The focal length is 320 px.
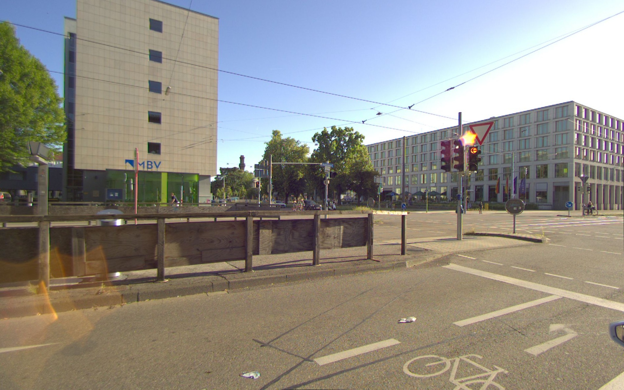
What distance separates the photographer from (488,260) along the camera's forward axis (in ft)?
25.3

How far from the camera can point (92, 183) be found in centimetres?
3320

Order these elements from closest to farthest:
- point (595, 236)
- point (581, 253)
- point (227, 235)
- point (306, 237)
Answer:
point (227, 235)
point (306, 237)
point (581, 253)
point (595, 236)

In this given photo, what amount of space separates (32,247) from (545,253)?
11.0m

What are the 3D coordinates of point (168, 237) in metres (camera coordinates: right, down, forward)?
(-2.33, 0.62, 5.12)

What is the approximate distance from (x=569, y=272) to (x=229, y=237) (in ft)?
23.0

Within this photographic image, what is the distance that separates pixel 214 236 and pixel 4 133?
27.0 m

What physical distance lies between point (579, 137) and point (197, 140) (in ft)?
267

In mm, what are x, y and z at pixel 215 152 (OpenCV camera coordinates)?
(-12119, -5269, 39096)

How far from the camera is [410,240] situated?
10458 millimetres

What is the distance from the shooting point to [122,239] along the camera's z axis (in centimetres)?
480

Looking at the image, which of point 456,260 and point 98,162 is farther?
point 98,162

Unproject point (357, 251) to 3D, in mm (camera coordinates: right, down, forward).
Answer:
(1072, 1297, 8003)

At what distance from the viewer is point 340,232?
6.88m

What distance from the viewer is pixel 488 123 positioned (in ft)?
35.0

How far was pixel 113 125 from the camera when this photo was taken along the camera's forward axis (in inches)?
1332

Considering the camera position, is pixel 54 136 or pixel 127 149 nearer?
pixel 54 136

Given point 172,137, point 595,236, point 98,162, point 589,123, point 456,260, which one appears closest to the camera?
point 456,260

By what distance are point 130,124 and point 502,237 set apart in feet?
119

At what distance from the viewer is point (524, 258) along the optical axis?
798 cm

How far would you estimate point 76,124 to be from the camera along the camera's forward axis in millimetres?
32196

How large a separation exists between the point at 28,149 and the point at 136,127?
24.9 metres

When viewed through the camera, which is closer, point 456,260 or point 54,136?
point 456,260
